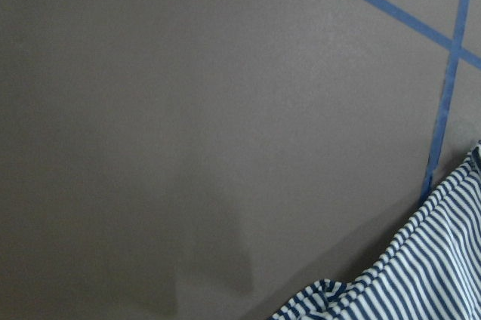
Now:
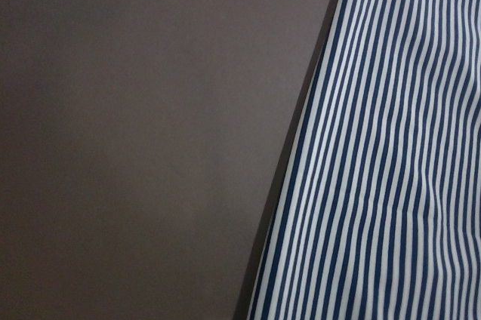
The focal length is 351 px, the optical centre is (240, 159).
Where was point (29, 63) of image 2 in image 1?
out of view
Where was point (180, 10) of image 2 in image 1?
out of view
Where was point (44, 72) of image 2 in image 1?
out of view
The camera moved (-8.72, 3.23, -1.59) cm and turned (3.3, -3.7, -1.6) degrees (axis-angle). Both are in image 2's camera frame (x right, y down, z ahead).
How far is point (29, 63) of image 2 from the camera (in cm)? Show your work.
Same point in image 1: out of view, so can't triangulate
Depth ≈ 16.8 cm
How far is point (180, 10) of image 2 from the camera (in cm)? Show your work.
Same point in image 1: out of view, so can't triangulate
Depth ≈ 19.5 cm
